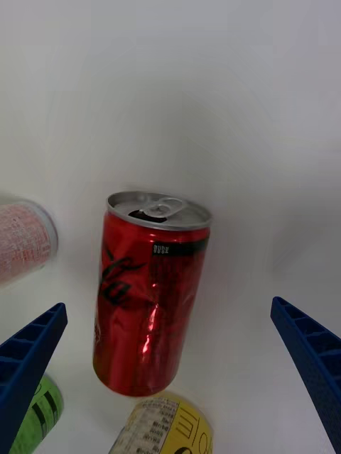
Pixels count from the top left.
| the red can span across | 5.0 centimeters |
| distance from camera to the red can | 12.6 centimeters |
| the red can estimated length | 11.1 centimeters |
